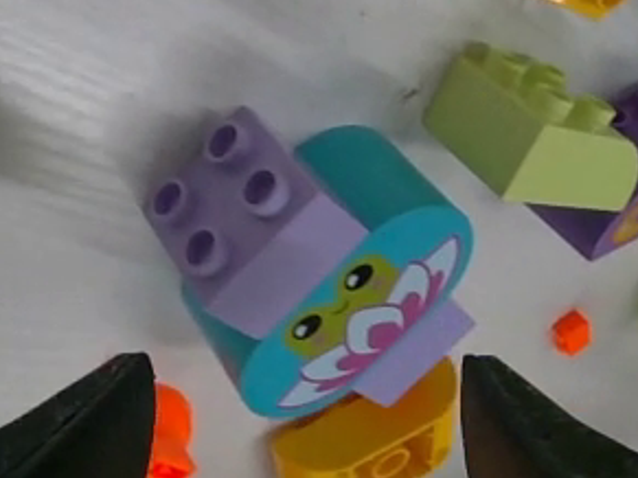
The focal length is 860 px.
For an arm entering from the right edge of the camera's view, which of the lime green rounded brick at column 540, row 145 or the purple brick at column 253, row 233 is first in line? Answer: The lime green rounded brick.
If this photo were rotated 90 degrees counterclockwise, would the lime green rounded brick at column 540, row 145 end up nearer the top or bottom? Answer: Top.
If you spun the picture half a turn, which of the purple brick at column 253, row 233 or the lime green rounded brick at column 540, row 145 would sit lower in the frame? Answer: The lime green rounded brick.
